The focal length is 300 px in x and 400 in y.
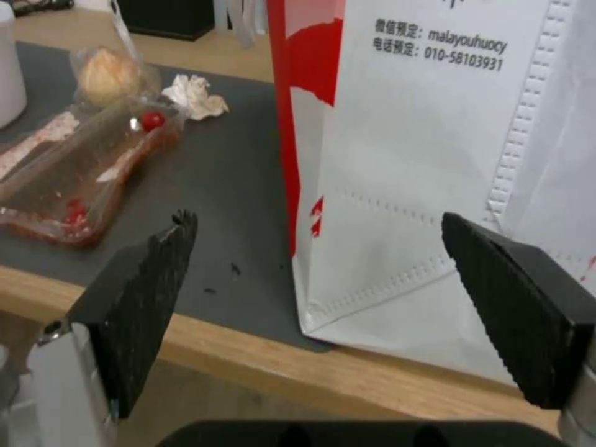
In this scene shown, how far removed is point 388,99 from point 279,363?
153mm

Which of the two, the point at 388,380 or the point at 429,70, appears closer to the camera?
the point at 429,70

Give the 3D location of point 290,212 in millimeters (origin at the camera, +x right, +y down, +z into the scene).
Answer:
(-7, -7, 238)

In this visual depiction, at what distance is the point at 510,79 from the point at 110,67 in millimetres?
492

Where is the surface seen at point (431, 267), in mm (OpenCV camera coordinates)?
(80, 20, 182)

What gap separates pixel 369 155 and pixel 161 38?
2.264 ft

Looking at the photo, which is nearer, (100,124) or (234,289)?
(234,289)

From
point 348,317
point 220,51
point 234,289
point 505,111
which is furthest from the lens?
point 220,51

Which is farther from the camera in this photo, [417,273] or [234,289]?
[234,289]

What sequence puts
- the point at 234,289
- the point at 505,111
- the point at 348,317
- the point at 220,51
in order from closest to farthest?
the point at 505,111, the point at 348,317, the point at 234,289, the point at 220,51

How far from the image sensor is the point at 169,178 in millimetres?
340

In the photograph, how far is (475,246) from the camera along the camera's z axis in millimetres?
107

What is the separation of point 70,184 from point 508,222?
0.389 meters

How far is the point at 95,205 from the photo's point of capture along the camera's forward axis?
26.8cm

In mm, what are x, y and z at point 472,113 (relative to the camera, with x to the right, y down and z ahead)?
(84, -40, 145)

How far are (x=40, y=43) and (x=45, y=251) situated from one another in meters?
0.558

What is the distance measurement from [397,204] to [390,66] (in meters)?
0.057

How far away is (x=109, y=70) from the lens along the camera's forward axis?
1.424 feet

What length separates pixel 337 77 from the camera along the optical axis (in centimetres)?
16.0

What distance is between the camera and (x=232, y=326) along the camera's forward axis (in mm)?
234

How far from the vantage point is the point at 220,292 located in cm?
25.2

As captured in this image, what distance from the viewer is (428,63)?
0.469 ft

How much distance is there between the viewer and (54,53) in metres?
0.578
